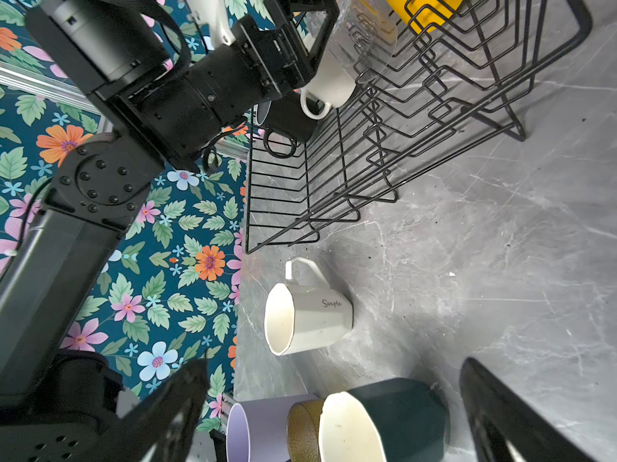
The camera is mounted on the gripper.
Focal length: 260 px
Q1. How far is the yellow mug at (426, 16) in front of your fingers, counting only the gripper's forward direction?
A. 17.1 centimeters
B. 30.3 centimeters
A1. B

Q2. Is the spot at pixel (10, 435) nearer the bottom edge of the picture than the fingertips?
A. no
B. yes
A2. B

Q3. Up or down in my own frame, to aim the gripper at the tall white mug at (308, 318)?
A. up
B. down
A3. B

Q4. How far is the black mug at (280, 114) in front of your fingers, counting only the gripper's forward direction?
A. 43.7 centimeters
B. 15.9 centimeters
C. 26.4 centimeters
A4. A

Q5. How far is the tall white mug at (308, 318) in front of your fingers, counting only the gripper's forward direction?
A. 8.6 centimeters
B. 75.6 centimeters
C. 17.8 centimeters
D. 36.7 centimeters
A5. C

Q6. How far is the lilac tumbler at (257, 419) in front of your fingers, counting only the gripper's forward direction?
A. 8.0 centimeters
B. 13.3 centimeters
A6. B

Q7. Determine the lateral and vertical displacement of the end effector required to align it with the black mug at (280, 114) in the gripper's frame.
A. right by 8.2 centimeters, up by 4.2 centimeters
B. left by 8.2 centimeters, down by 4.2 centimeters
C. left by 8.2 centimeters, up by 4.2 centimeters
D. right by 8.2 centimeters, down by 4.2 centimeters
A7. C

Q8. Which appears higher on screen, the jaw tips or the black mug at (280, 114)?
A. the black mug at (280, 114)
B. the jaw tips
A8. A

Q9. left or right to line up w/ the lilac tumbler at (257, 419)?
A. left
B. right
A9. A

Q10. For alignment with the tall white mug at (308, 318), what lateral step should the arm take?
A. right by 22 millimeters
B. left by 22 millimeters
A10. B

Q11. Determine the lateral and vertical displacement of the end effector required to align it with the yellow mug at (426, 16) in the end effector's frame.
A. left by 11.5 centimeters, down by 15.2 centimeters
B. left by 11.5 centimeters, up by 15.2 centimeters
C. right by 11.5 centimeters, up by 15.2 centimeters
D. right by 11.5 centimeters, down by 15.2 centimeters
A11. C

